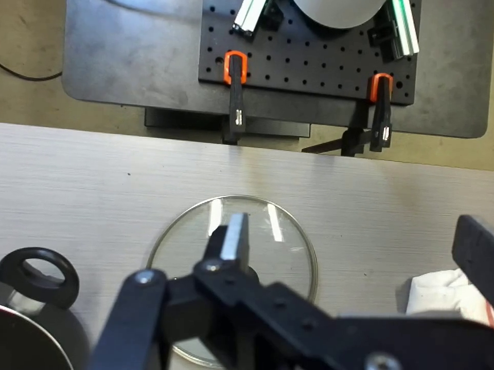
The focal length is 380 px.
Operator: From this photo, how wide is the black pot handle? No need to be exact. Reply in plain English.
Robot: The real width of the black pot handle is roughly 5 cm.
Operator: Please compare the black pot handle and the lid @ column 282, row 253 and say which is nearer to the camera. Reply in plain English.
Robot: Comparing the black pot handle with the lid @ column 282, row 253, the nearer to the camera is the black pot handle.
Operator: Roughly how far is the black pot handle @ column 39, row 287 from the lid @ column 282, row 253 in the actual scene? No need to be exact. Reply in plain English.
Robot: The distance from the black pot handle @ column 39, row 287 to the lid @ column 282, row 253 is 31 cm.
